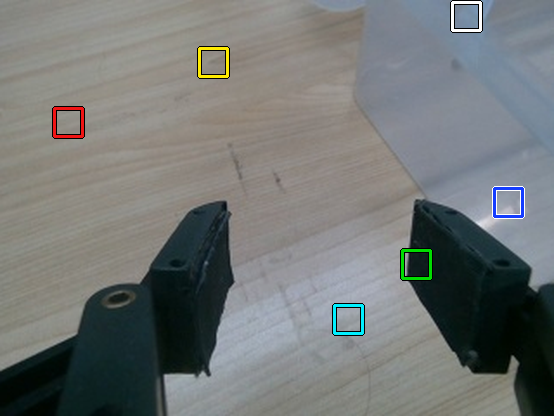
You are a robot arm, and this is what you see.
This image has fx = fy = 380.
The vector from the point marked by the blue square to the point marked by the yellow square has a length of 8.8 inches.
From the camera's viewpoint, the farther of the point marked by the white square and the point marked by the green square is the point marked by the white square.
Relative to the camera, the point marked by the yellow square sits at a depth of 11.2 inches.
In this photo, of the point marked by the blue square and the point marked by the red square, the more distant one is the point marked by the red square.
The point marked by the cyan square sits 7.6 inches from the camera.
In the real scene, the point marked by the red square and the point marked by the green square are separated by 10.2 inches, point to point.
